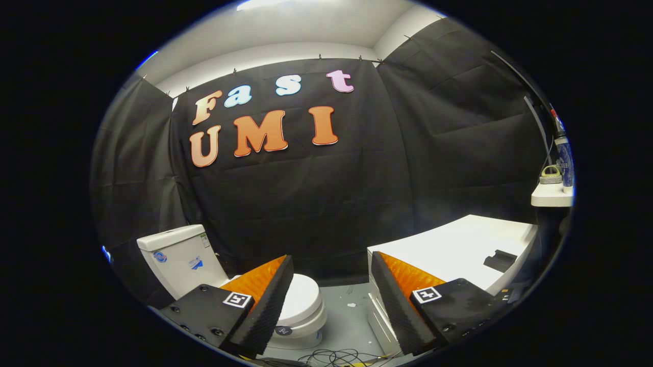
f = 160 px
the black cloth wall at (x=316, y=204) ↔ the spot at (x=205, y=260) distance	885 millimeters.
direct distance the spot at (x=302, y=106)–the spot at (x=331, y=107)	223 millimeters.
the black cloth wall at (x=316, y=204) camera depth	1211 millimeters.
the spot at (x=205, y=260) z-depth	532 millimeters.
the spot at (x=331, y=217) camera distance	1234 millimeters.
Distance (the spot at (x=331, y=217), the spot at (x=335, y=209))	74 millimeters.
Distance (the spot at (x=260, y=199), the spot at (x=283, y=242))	440 millimeters.
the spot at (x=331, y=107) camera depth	1142 millimeters.
